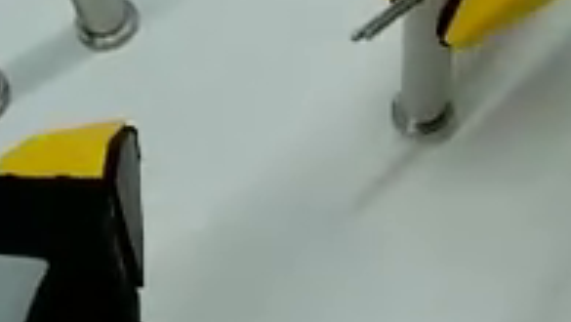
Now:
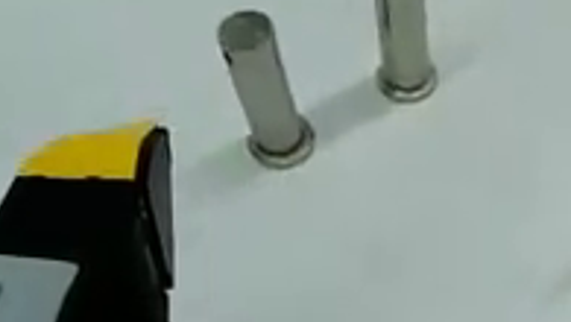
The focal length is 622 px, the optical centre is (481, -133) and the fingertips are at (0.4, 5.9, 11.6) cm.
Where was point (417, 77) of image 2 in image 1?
[111, 20]
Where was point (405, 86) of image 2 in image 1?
[101, 31]
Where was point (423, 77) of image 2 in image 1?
[118, 20]
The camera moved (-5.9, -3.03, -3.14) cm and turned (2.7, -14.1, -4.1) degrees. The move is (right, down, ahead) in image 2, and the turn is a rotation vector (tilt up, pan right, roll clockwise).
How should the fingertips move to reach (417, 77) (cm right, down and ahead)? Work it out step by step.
Same point in image 1: (111, 20)
Lens distortion: too large to triangulate
Estimated depth ≈ 23.9 cm
Right of the camera ≈ -2.6 cm
Down from the camera ≈ 8.5 cm
From the fingertips = (right, down, depth) − fingertips = (-2.6, 8.5, 23.9) − (0.4, 5.9, 11.6) = (-3.0, 2.6, 12.3) cm
Between the fingers? no
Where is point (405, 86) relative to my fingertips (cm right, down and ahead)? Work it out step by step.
Same point in image 1: (101, 31)
Lens distortion: too large to triangulate
Estimated depth ≈ 24.0 cm
Right of the camera ≈ -3.1 cm
Down from the camera ≈ 8.9 cm
From the fingertips = (right, down, depth) − fingertips = (-3.1, 8.9, 24.0) − (0.4, 5.9, 11.6) = (-3.5, 3.0, 12.4) cm
Between the fingers? no
